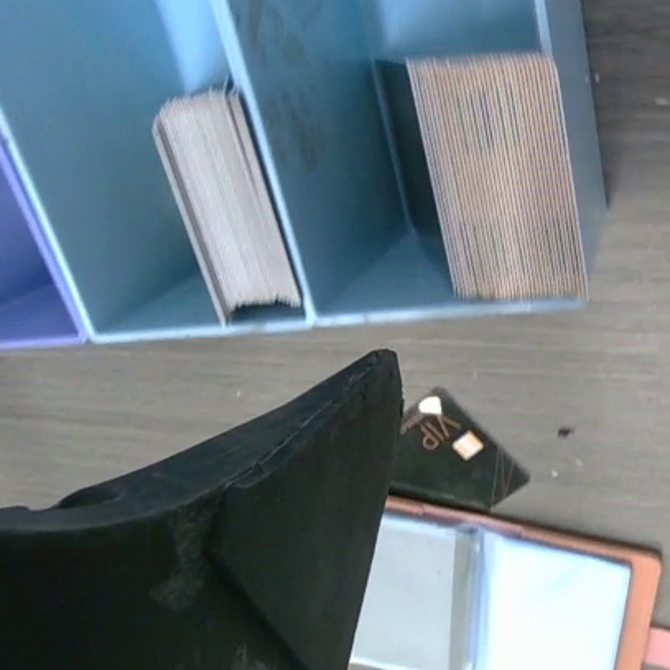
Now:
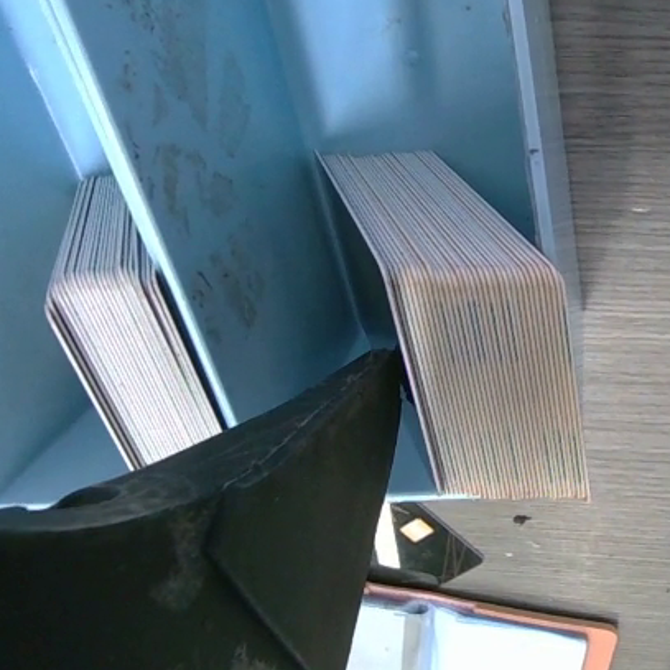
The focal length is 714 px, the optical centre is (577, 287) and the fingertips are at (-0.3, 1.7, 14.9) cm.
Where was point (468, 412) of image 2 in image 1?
[480, 213]
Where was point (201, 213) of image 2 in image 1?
[276, 56]
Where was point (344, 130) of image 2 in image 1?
[402, 41]
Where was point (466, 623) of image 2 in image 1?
[515, 546]
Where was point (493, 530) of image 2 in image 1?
[538, 445]
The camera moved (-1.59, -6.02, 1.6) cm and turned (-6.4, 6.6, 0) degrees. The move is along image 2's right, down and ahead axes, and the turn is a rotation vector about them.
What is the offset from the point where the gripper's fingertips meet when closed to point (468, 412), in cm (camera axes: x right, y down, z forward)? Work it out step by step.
In image 1: (480, 213)
Lens distortion: small
Without the rotation = (480, 213) rotated by (6.4, -6.6, 0) degrees = (392, 128)
Shift in y = 128 - 412 = -284 px
Pixels from centre = 128 - 287 = -159 px
Depth = (focal length * move down - pixels from centre * move ahead) / shift = (714 * (-6.02) - (-159) * 1.6) / (-284) = (-4298.28 - (-254.4)) / (-284) = -4043.88 / (-284) = 14.2 cm
Right of the camera = (x - centre x) * depth / focal length = (468 - 577) * 14.2 / 714 = -2.2 cm
Down from the camera = (y - centre y) * depth / focal length = (412 - 287) * 14.2 / 714 = 2.5 cm
Offset = (right, down, depth) - fingertips = (-2.2, 2.5, 14.2) - (-0.3, 1.7, 14.9) = (-1.9, 0.8, -0.7) cm
Between the fingers? yes
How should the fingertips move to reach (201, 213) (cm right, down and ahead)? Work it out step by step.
In image 1: (276, 56)
Lens distortion: small
Without the rotation = (276, 56) rotated by (6.4, -6.6, 0) degrees = (157, -53)
Shift in y = -53 - 213 = -266 px
Pixels from centre = -53 - 287 = -340 px
Depth = (focal length * move down - pixels from centre * move ahead) / shift = (714 * (-6.02) - (-340) * 1.6) / (-266) = (-4298.28 - (-544)) / (-266) = -3754.28 / (-266) = 14.1 cm
Right of the camera = (x - centre x) * depth / focal length = (201 - 577) * 14.1 / 714 = -7.4 cm
Down from the camera = (y - centre y) * depth / focal length = (213 - 287) * 14.1 / 714 = -1.5 cm
Offset = (right, down, depth) - fingertips = (-7.4, -1.5, 14.1) - (-0.3, 1.7, 14.9) = (-7.1, -3.2, -0.8) cm
Between the fingers? no
